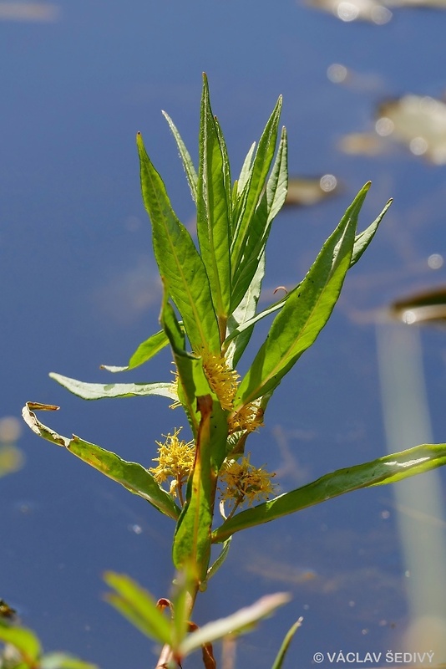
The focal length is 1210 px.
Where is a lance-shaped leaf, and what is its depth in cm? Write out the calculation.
Pixel: (215, 208)
Opposite edges: (205, 75), (222, 339)
Size in the image = sqrt((222 - 205)**2 + (339 - 75)**2) = 265 px
Physical size ~ 7.7 cm
Depth = focal length * physical size / size in the image = 1210 * 7.7 / 265 = 35.2 cm
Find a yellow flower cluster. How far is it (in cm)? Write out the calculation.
Pixel: (229, 392)
Opposite edges: (206, 353), (252, 431)
Size in the image = sqrt((252 - 206)**2 + (431 - 353)**2) = 91 px
Physical size ~ 2.6 cm
Depth = focal length * physical size / size in the image = 1210 * 2.6 / 91 = 34.6 cm
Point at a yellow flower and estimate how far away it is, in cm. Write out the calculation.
Pixel: (174, 462)
Opposite edges: (171, 494), (176, 429)
Size in the image = sqrt((176 - 171)**2 + (494 - 429)**2) = 65 px
Physical size ~ 1.9 cm
Depth = focal length * physical size / size in the image = 1210 * 1.9 / 65 = 35.4 cm
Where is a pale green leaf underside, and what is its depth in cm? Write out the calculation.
Pixel: (303, 311)
Opposite edges: (238, 406), (368, 184)
Size in the image = sqrt((368 - 238)**2 + (406 - 184)**2) = 257 px
Physical size ~ 7.4 cm
Depth = focal length * physical size / size in the image = 1210 * 7.4 / 257 = 34.8 cm
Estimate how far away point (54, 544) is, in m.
0.504
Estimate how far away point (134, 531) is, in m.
0.522
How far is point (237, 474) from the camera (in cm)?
36.1
